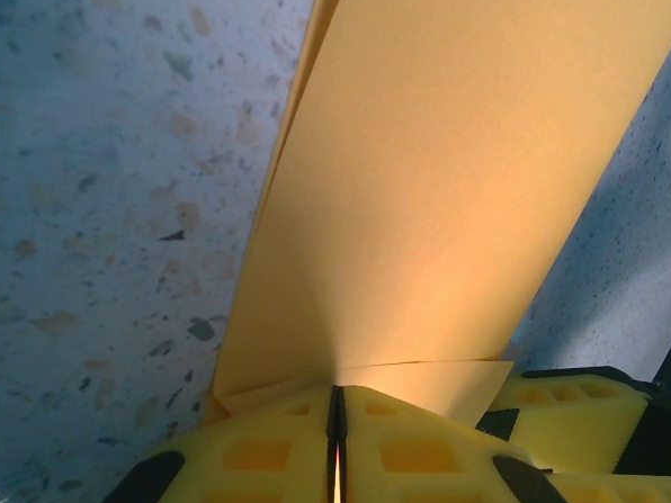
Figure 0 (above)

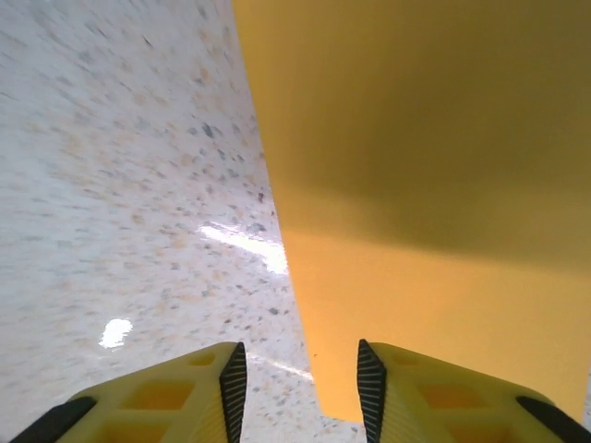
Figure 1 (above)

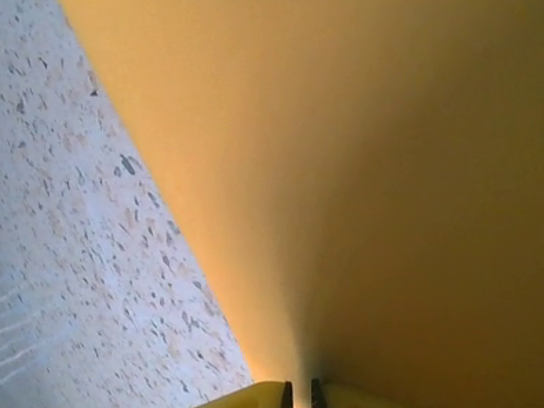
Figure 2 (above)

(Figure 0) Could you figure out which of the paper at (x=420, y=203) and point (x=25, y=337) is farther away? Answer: the paper at (x=420, y=203)
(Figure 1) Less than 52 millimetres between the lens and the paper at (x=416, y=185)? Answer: nope
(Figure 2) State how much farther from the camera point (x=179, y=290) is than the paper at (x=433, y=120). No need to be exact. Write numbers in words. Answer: sixty-three millimetres
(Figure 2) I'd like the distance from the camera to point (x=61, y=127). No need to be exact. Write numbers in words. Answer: one hundred thirty-one millimetres
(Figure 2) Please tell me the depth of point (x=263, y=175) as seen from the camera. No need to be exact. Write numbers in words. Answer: seventy-eight millimetres
